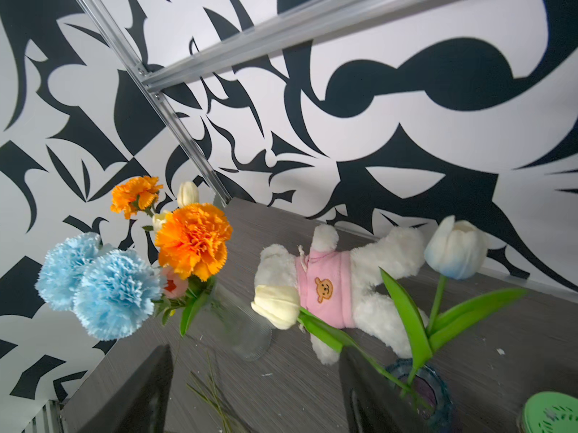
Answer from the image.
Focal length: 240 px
Report the depth value at the point at (345,47).
322 mm.
Report the depth value at the point at (16,21).
423 mm.
Report the depth value at the point at (100,71).
536 mm.
Report the depth value at the point at (154,167).
673 mm.
Report the depth value at the point at (275,23).
305 mm.
